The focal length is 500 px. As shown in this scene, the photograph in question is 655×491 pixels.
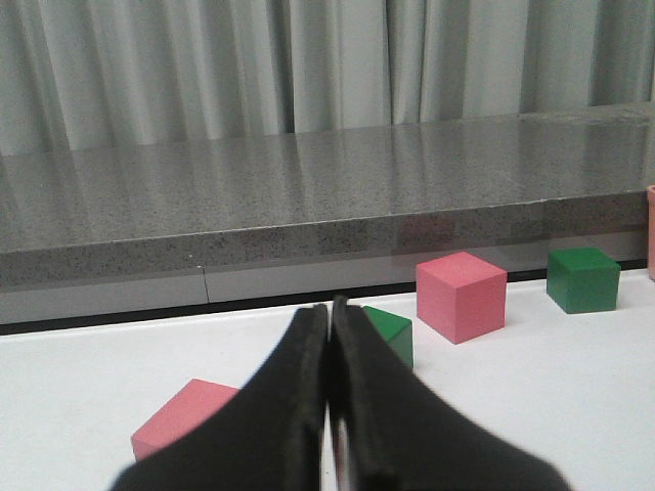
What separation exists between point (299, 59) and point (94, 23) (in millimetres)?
437

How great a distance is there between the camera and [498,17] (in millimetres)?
1115

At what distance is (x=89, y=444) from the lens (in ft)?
1.265

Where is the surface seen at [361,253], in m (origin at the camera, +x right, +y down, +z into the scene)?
(0.037, 0.033, 0.547)

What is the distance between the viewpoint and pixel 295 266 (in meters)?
0.553

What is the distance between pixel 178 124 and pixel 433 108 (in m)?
0.587

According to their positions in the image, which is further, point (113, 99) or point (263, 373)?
point (113, 99)

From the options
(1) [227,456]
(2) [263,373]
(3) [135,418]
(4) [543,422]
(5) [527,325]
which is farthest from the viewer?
(5) [527,325]

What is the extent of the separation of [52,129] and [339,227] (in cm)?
90.4

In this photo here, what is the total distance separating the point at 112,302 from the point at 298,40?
28.81 inches

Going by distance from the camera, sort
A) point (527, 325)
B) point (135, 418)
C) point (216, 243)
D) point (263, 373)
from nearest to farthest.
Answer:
1. point (263, 373)
2. point (135, 418)
3. point (527, 325)
4. point (216, 243)

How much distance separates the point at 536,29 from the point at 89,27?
3.228 feet

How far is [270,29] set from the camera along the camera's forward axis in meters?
1.069

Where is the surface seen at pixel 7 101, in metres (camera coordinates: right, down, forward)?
(-0.685, -0.259, 1.081)

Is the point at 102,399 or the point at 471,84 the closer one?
the point at 102,399

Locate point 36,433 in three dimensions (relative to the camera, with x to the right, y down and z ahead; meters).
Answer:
(-0.232, 0.167, 0.401)

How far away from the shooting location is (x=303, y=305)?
1.847ft

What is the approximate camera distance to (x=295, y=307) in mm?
556

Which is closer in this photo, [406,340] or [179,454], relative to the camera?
[179,454]

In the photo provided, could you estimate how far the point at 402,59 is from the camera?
1111 mm

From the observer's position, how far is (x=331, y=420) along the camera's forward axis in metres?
0.108

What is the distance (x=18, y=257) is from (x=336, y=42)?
0.805m

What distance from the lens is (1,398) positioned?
447mm
